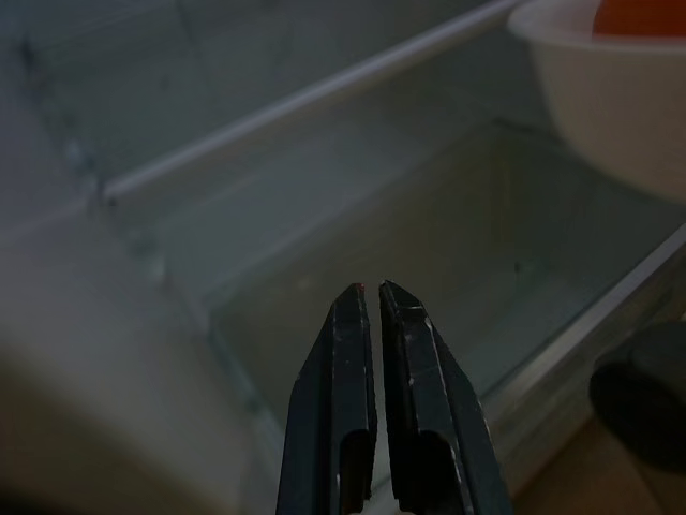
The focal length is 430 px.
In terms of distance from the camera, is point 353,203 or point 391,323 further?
point 353,203

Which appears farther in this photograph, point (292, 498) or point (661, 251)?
point (661, 251)

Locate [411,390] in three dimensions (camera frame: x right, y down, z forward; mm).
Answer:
(11, 22, 71)

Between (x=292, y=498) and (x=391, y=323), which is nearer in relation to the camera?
(x=292, y=498)

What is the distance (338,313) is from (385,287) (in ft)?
0.049

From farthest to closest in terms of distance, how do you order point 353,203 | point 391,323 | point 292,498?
1. point 353,203
2. point 391,323
3. point 292,498

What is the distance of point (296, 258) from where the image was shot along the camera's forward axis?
1.549ft

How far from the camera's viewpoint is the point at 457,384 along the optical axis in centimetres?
7.3

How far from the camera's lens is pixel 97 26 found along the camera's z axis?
1.115ft

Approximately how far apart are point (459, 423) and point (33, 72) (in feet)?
1.322

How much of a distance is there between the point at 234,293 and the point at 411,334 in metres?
0.383

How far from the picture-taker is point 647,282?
35.6 centimetres

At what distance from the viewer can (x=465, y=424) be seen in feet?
0.222

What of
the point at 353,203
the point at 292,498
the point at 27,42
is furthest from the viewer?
the point at 353,203

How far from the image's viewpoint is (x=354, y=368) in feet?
0.247

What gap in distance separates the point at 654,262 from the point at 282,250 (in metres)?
0.349

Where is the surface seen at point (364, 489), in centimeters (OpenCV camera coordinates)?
(0.3, 3.7, 6.9)

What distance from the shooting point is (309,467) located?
0.064 m

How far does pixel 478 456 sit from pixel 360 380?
0.022 metres

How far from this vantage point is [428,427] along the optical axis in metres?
0.066

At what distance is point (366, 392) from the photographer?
0.235 ft

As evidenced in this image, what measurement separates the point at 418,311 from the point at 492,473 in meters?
0.032

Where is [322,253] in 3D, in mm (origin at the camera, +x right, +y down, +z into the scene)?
(-24, -5, 478)
